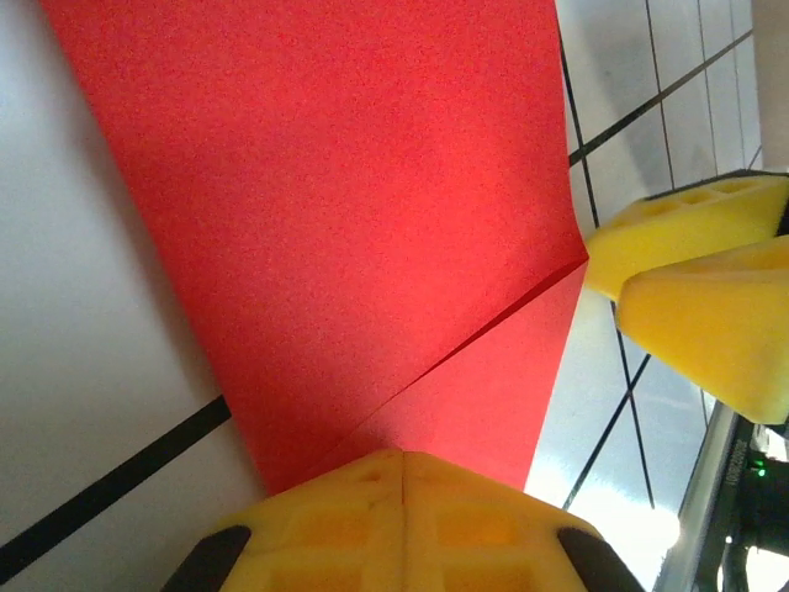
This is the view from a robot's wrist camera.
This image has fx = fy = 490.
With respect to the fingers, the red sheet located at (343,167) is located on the left.
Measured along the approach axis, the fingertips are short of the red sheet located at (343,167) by 2.2 cm.
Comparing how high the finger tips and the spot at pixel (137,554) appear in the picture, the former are higher.
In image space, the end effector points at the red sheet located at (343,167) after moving up.
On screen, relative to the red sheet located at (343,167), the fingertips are lower.
